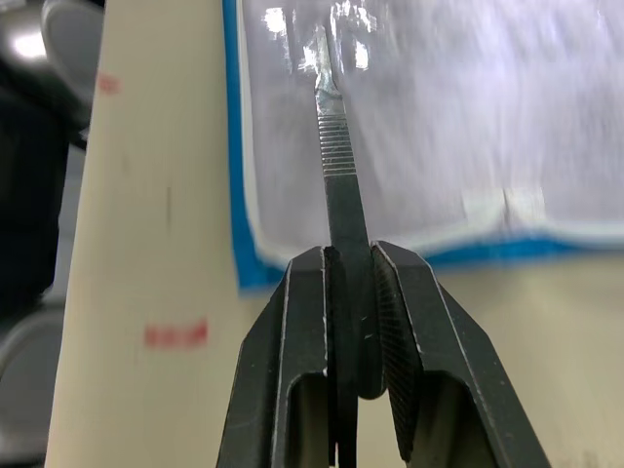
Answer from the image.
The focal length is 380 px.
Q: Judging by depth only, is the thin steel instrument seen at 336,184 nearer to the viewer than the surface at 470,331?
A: No.
